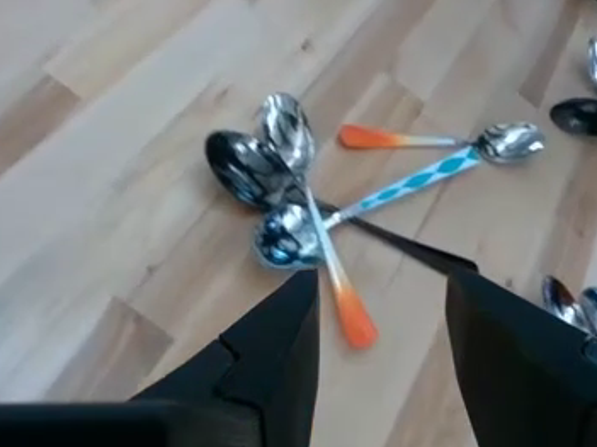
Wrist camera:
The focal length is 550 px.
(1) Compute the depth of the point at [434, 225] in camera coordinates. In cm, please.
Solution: 38.9 centimeters
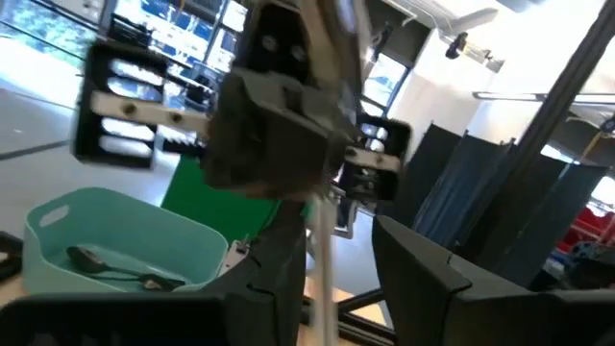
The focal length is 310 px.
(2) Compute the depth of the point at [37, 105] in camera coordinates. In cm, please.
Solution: 322.1 centimeters
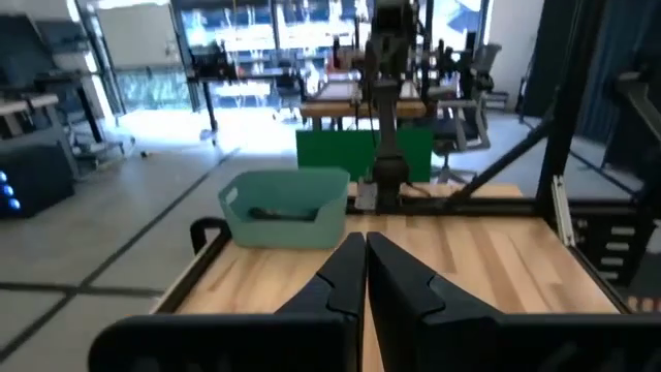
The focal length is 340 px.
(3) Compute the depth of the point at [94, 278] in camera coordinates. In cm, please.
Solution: 202.8 centimeters
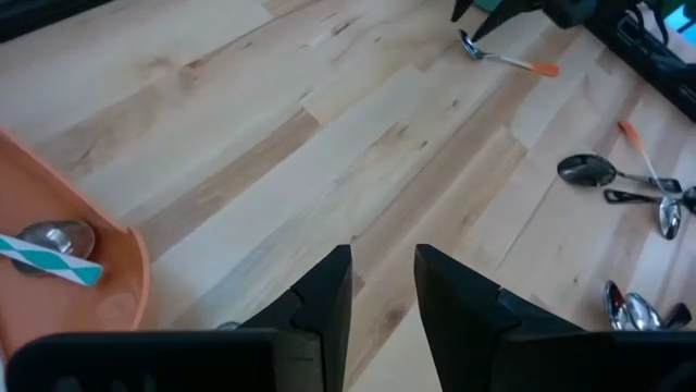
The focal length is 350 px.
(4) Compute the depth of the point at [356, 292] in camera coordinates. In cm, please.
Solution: 30.1 centimeters
